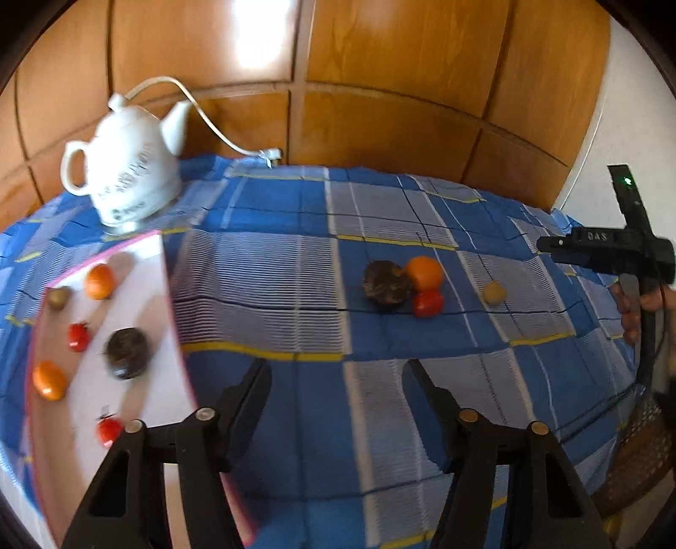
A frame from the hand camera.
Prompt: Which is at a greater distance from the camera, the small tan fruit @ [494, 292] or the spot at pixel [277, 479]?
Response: small tan fruit @ [494, 292]

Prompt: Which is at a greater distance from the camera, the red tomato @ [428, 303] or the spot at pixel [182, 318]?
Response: red tomato @ [428, 303]

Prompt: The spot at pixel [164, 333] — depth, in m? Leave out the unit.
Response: 0.188

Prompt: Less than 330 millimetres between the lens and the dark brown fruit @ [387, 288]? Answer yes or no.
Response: Yes.

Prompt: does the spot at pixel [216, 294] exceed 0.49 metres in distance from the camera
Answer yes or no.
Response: No.

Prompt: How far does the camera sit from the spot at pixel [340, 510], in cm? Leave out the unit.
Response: 12.4

